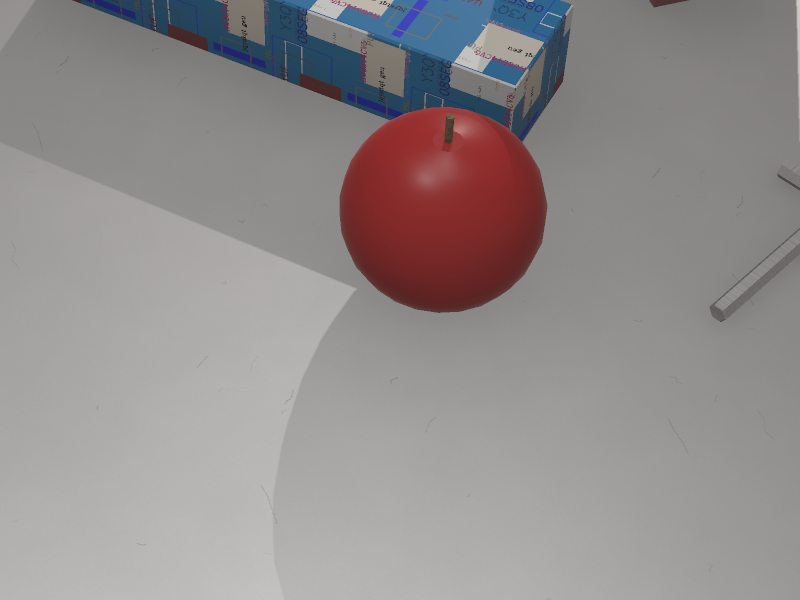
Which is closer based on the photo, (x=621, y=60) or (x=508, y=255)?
(x=508, y=255)

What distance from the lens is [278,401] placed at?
0.529 meters

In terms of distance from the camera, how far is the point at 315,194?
58.6cm

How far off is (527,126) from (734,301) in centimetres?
10.1

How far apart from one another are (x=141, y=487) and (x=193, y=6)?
19.4cm

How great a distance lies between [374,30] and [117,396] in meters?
0.155

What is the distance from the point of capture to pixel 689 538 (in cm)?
50.2

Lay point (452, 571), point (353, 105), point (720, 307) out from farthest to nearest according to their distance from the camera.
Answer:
point (353, 105), point (720, 307), point (452, 571)

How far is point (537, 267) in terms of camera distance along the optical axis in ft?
1.864

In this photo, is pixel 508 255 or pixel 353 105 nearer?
pixel 508 255

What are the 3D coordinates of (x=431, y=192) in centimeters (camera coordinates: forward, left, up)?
(51.1, -0.9, 3.2)

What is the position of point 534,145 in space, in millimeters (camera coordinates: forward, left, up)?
(605, -47, 54)

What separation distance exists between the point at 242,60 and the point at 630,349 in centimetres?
18.3

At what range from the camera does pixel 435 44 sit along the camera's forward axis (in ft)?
1.911

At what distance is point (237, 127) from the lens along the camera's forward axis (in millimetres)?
606

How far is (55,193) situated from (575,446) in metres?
0.197

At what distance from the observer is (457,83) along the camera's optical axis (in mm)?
582

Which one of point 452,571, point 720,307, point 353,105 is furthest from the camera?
point 353,105

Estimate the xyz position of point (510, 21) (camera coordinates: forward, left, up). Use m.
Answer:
(0.591, -0.038, 0.095)

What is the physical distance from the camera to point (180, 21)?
626 millimetres

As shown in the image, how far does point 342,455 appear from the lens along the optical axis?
51.7 centimetres

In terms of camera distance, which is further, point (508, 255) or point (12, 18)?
point (12, 18)

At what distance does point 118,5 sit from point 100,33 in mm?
12
